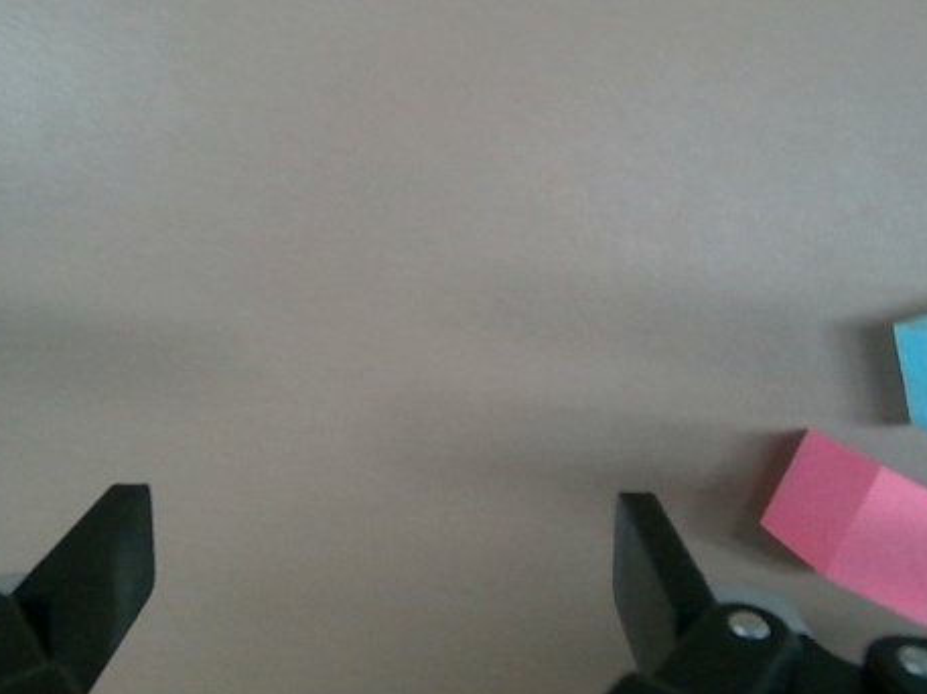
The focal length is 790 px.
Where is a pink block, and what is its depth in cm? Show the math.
Position in the image: (877, 530)
Endpoints: (839, 582), (896, 472)
Span in pixels = √((896 - 839)² + (582 - 472)²) = 124 px
Actual span ≈ 5.8 cm
Distance = focal length · actual span / span in pixels = 790 · 5.8 / 124 = 37.0 cm
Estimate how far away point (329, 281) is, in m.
0.392
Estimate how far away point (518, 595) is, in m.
0.411
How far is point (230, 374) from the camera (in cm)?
38.9
